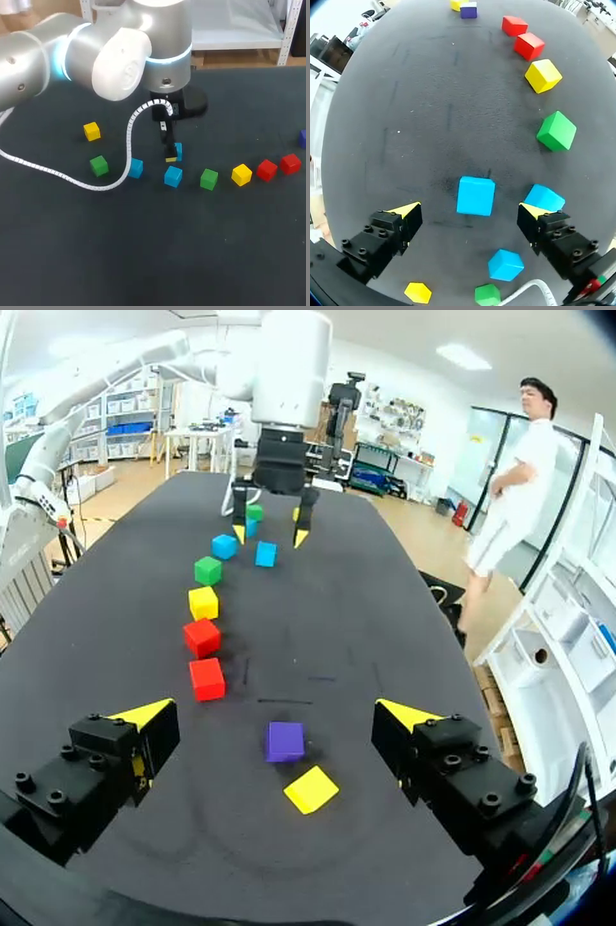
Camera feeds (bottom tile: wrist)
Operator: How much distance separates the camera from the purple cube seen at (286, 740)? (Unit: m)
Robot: around 0.216 metres
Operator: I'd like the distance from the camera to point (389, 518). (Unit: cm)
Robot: around 321.7 centimetres
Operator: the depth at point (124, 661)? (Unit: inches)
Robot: around 10.0 inches
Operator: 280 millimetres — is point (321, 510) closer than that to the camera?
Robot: nope
